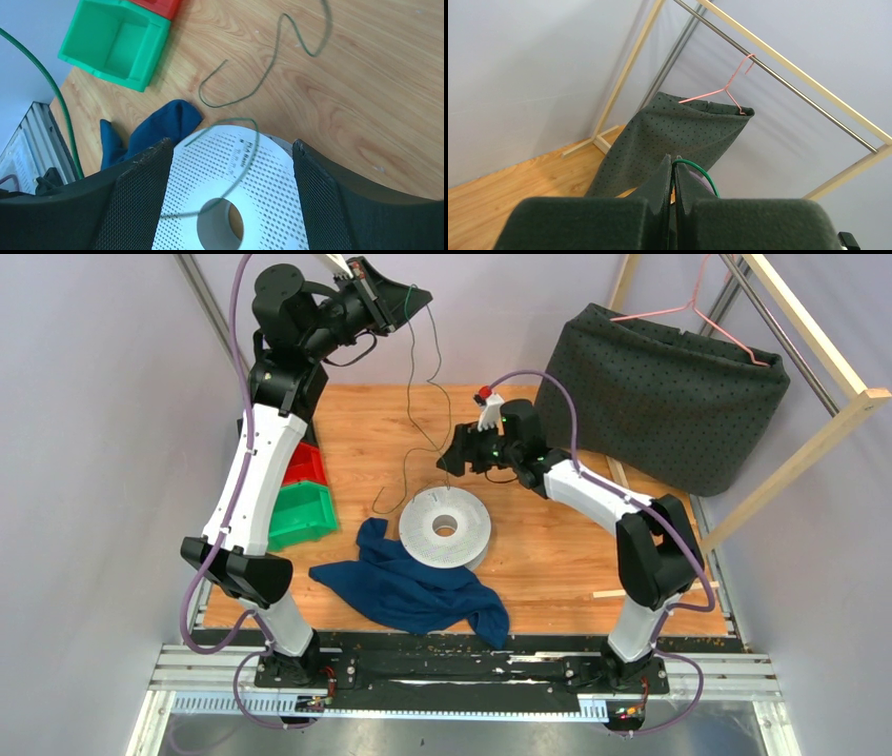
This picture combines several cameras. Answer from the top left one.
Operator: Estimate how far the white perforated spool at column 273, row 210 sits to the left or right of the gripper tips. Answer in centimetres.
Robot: 3.3 right
